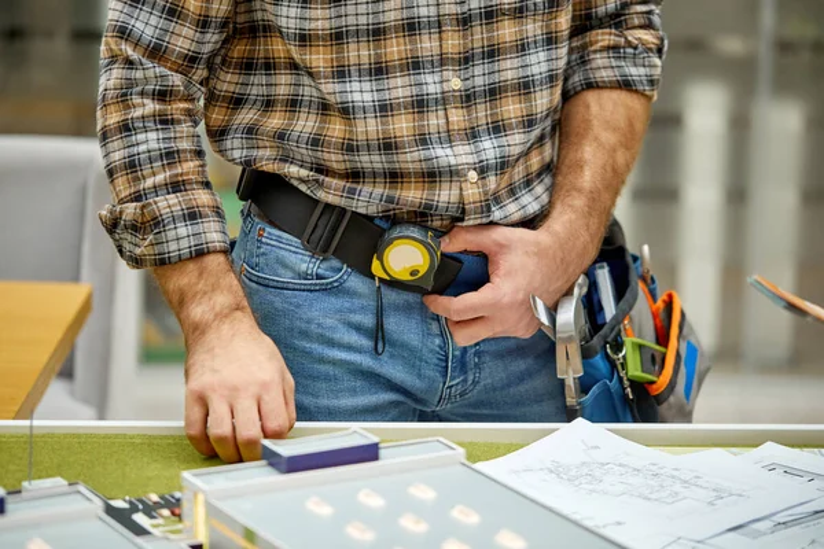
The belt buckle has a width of 0.04 meters.
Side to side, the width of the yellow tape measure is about 0.08 meters.
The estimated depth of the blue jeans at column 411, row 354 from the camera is 2.11 meters.
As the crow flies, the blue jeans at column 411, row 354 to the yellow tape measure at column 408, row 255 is 0.13 meters.
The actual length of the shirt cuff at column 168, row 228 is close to 0.13 meters.
